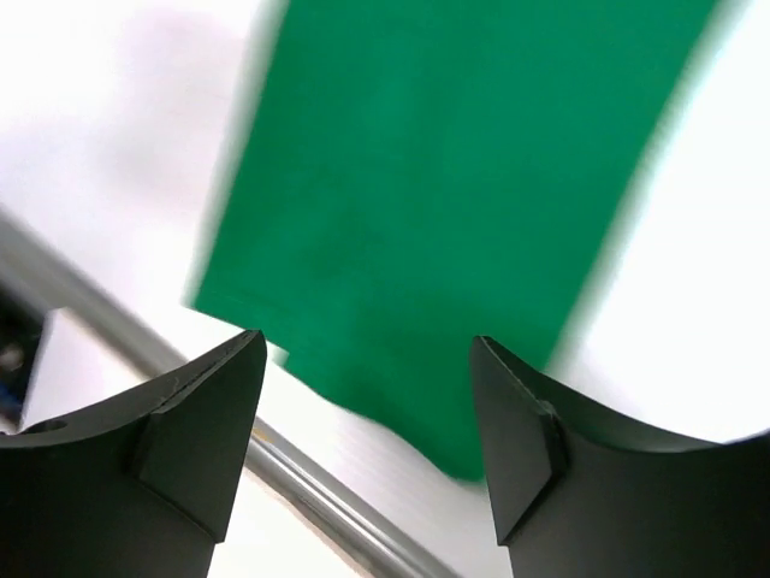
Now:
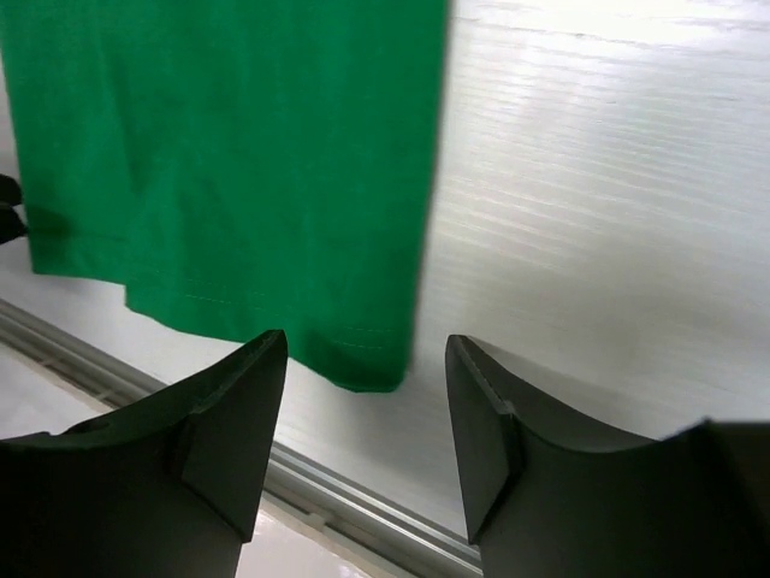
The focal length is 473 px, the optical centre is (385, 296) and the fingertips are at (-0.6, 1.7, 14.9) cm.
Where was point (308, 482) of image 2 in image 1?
[358, 529]
